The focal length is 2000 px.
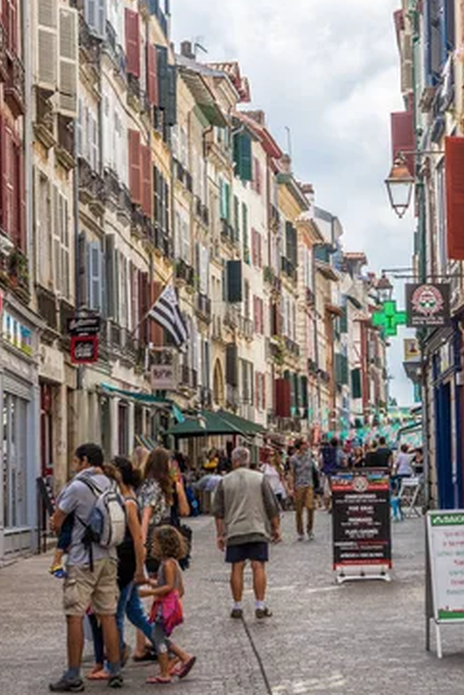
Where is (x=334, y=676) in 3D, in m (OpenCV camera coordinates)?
(0.73, 2.35, 14.35)

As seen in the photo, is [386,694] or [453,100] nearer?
[386,694]

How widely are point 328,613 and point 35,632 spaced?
3150 mm

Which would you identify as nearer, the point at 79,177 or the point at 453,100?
the point at 453,100

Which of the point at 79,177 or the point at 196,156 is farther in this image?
the point at 196,156

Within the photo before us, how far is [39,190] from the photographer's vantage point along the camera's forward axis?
3630 centimetres

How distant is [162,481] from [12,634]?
283cm

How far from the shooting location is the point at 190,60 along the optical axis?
64.1 metres

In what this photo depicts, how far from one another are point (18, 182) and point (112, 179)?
11278 millimetres

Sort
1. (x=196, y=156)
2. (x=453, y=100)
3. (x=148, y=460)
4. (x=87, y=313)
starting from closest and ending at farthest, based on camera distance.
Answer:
(x=148, y=460) → (x=453, y=100) → (x=87, y=313) → (x=196, y=156)

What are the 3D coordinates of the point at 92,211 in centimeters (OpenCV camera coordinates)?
(-295, -289, 4241)

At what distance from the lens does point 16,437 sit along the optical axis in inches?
1325

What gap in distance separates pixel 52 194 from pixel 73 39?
2.95 meters

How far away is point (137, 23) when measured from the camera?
49.1 metres

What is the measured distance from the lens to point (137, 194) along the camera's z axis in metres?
49.0

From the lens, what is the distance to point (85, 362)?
3789 centimetres

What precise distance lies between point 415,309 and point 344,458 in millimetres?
36673

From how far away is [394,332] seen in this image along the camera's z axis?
50.8 m

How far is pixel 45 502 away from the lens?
35324 millimetres

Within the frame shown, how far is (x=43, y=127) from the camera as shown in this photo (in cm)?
3640

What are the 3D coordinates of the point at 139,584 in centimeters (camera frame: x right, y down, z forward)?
(-70, 180, 1528)

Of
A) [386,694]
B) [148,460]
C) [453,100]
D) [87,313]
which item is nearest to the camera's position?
[386,694]

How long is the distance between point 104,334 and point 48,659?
28.0m
